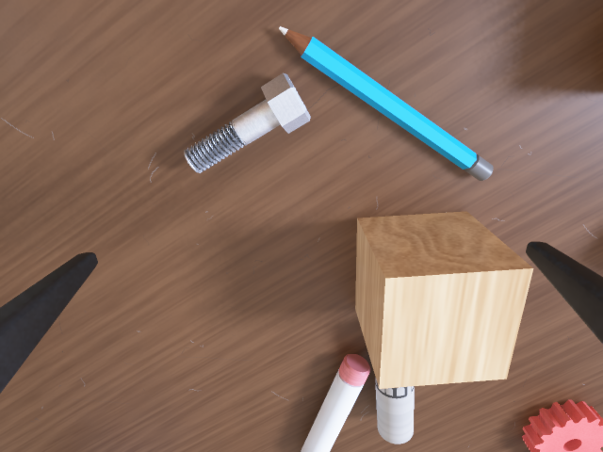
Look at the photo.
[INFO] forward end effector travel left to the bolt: 4.7 centimetres.
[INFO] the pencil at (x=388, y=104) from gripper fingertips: 6.8 centimetres.
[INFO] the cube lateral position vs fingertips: Right 4.1 centimetres.
